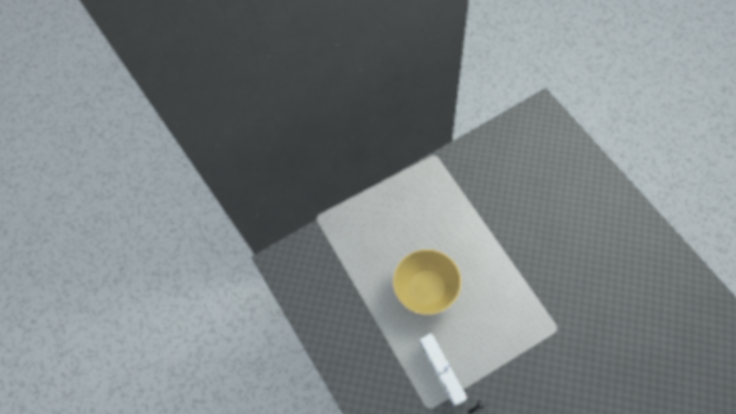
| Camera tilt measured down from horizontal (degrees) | 64 |
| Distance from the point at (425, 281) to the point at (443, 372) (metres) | 0.169 |
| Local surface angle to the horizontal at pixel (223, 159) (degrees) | 90 |
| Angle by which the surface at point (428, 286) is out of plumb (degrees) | 90 |
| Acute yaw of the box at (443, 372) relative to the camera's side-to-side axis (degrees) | 64 |
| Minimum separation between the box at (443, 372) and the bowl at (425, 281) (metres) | 0.032 |
